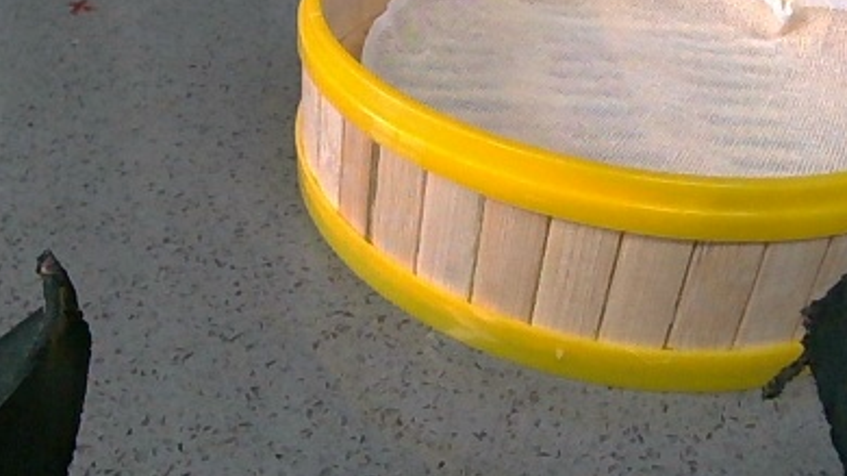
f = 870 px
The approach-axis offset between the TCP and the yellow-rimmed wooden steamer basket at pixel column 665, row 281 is 0.091 m.
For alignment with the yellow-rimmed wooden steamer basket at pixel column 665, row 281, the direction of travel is right.
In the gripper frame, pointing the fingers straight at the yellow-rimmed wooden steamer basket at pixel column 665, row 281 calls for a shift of 0.066 m right and 0.068 m down.
